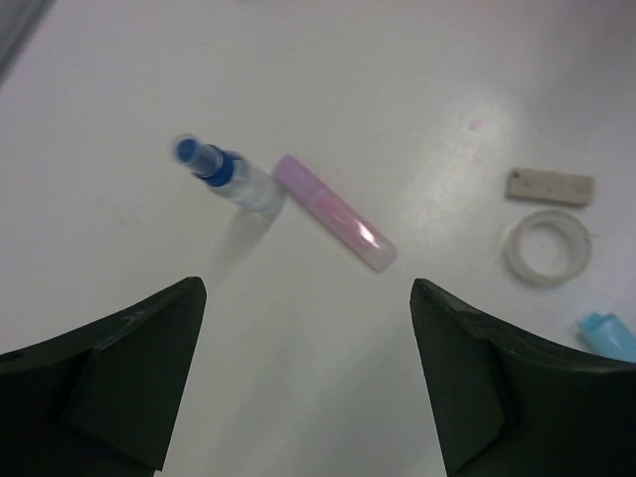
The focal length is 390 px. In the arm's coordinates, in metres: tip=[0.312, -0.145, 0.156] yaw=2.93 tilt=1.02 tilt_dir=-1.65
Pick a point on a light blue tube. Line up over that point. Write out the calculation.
Light blue tube: at (606, 333)
Going straight down, the gripper lands at: (357, 289)
Error right in the picture ≈ 0.166 m
Error up in the picture ≈ -0.030 m
Picture right, in the arm's axes = (cos(yaw), sin(yaw)) = (cos(2.93), sin(2.93)) = (-0.978, 0.210)
Picture up, in the arm's axes = (-sin(yaw), cos(yaw)) = (-0.210, -0.978)
Move = error right × picture right + error up × picture up = 0.166 × (-0.978, 0.210) + (-0.030) × (-0.210, -0.978) = (-0.156, 0.064) m
New position = tip + move = (0.312, -0.145) + (-0.156, 0.064) = (0.156, -0.081) m
Length of the move = √((-0.156)² + 0.064²) = 0.169 m
Already lined up (within 0.02 m)? 0.169 ≥ 0.02, so no
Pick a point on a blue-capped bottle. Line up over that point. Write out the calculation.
Blue-capped bottle: at (235, 179)
Going straight down, the gripper lands at: (357, 289)
Error right in the picture ≈ -0.064 m
Error up in the picture ≈ 0.067 m
Picture right, in the arm's axes = (cos(yaw), sin(yaw)) = (cos(2.93), sin(2.93)) = (-0.978, 0.210)
Picture up, in the arm's axes = (-sin(yaw), cos(yaw)) = (-0.210, -0.978)
Move = error right × picture right + error up × picture up = -0.064 × (-0.978, 0.210) + 0.067 × (-0.210, -0.978) = (0.049, -0.079) m
New position = tip + move = (0.312, -0.145) + (0.049, -0.079) = (0.361, -0.224) m
Length of the move = √(0.049² + (-0.079)²) = 0.093 m
Already lined up (within 0.02 m)? 0.093 ≥ 0.02, so no
